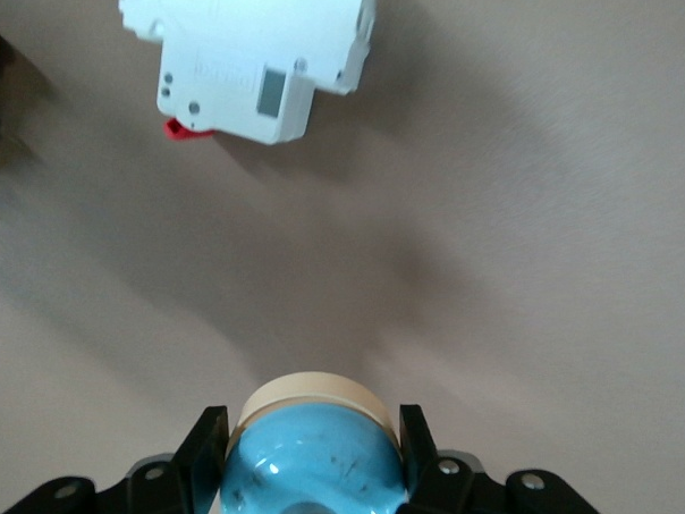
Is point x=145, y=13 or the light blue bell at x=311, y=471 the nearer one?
The light blue bell at x=311, y=471
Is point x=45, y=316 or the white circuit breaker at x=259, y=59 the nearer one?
The white circuit breaker at x=259, y=59
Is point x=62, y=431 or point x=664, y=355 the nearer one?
Point x=664, y=355
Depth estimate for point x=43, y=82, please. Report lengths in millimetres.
190 mm
